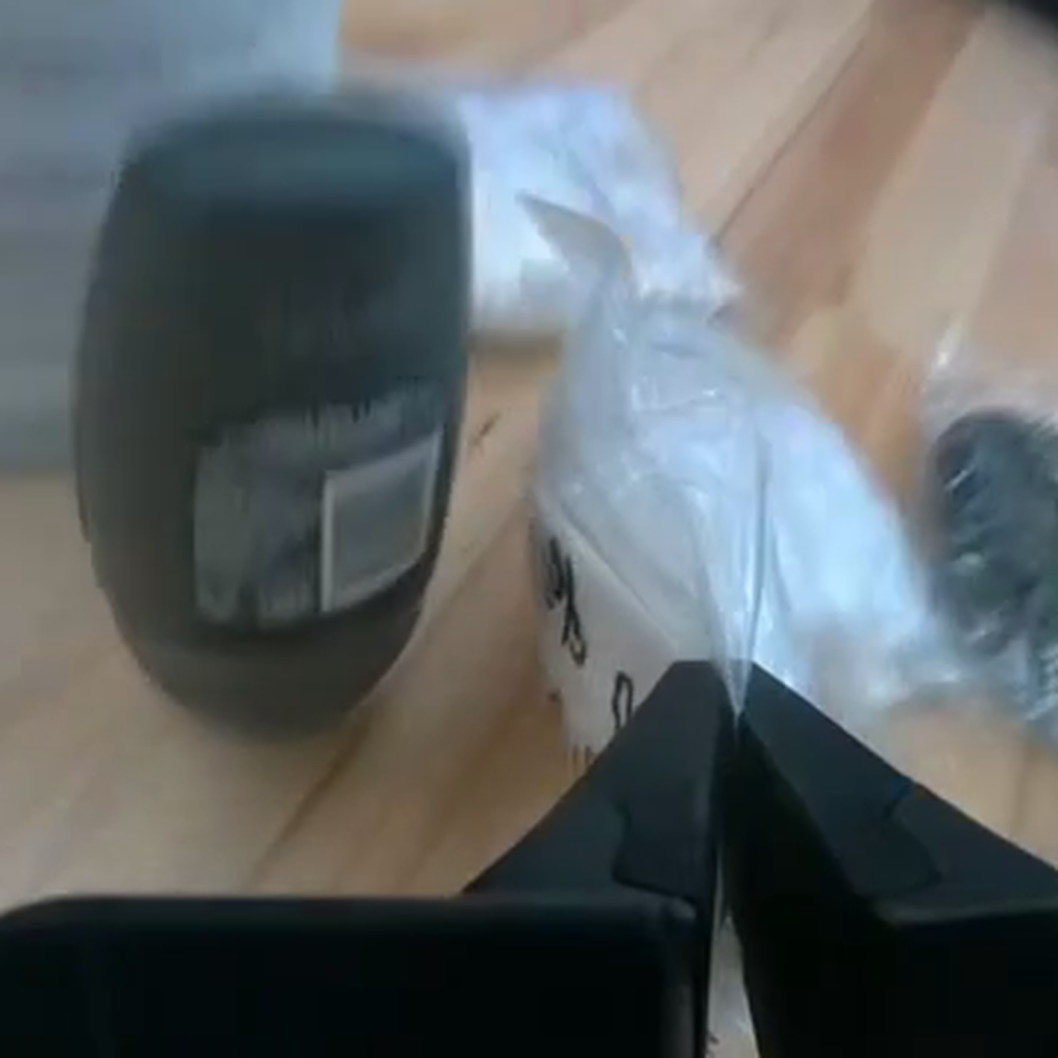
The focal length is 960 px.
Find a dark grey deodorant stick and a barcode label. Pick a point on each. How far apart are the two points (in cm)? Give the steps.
Dark grey deodorant stick: pixel (274, 321), depth ≈ 8.3 cm
Barcode label: pixel (380, 495), depth ≈ 10.6 cm
Gap in the image plane ≈ 1.4 cm
Depth gap = 10.6 − 8.3 = 2.3 cm
Straight-line distance = √(gap in the image plane² + depth gap²) = √(1.4² + 2.3²) = 2.7 cm
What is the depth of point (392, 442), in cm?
10.1
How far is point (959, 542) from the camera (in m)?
0.24
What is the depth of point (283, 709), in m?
0.14
